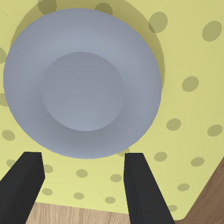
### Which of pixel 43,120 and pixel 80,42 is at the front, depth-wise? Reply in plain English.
Pixel 80,42 is nearer the lens.

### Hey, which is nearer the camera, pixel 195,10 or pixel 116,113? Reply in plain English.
Pixel 195,10 is nearer the lens.

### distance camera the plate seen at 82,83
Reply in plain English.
Close to 7.6 in.

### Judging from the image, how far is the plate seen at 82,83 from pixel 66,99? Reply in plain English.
The distance is about 1.2 in.

